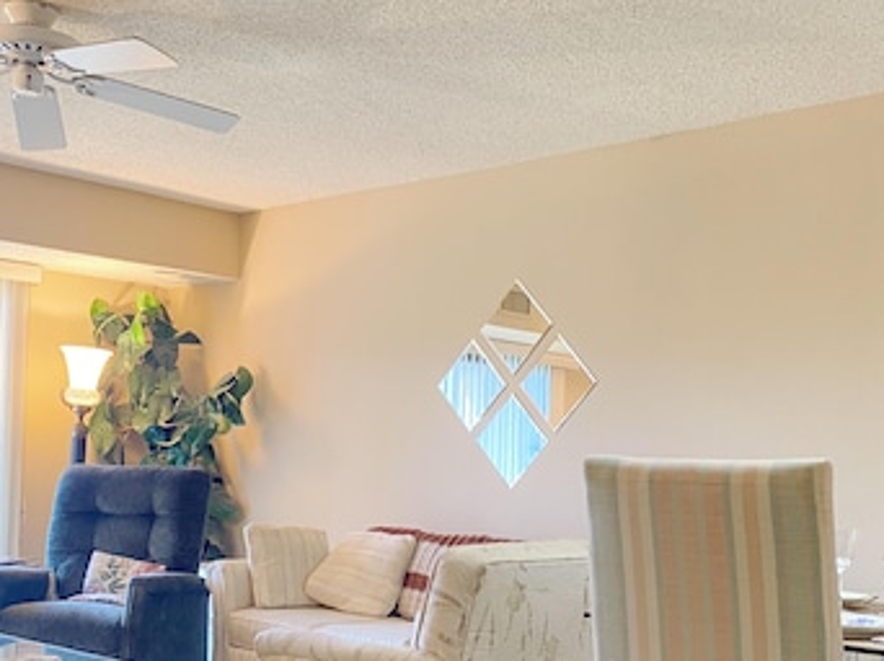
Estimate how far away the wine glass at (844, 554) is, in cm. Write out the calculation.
Edge pixels: (840, 527), (840, 589)
True size ≈ 14.1 cm
Size in the image = 589 - 527 = 62 px
Focal length ≈ 1190 px
Depth = focal length × true size / size in the image = 1190 × 14.1 / 62 = 270.6 cm
